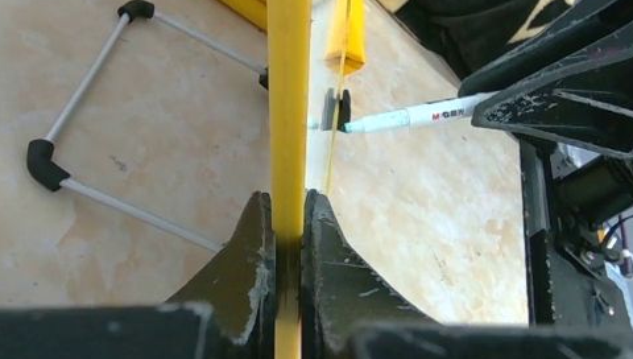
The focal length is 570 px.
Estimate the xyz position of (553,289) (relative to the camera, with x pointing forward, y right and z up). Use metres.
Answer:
(0.507, 0.203, -0.094)

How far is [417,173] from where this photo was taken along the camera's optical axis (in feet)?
1.567

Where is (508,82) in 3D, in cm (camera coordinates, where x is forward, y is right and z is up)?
(26.0, 8.7, 4.4)

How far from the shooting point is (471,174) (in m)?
0.544

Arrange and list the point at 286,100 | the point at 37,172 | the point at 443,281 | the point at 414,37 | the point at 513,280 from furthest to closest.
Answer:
1. the point at 414,37
2. the point at 513,280
3. the point at 443,281
4. the point at 37,172
5. the point at 286,100

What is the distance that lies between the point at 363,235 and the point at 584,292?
27.9cm

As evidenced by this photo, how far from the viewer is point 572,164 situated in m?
0.692

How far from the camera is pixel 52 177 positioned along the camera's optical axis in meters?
0.251

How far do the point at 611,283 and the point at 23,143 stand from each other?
565mm

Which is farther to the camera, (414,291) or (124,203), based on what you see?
(414,291)

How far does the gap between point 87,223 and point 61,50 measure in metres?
0.104

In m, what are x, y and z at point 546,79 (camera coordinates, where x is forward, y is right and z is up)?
(0.248, 0.100, 0.044)

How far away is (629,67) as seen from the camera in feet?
0.825

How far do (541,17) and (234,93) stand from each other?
39.8cm

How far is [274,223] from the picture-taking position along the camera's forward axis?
4.34 inches

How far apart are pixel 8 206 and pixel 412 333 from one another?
9.59 inches

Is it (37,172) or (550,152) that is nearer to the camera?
(37,172)

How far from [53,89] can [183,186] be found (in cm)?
8.4

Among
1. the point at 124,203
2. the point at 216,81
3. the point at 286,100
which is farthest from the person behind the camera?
the point at 216,81

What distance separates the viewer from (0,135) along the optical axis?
24.9cm

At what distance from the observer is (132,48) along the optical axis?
334 mm

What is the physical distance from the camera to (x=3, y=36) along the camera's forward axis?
0.908 ft

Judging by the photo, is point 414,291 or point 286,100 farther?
point 414,291
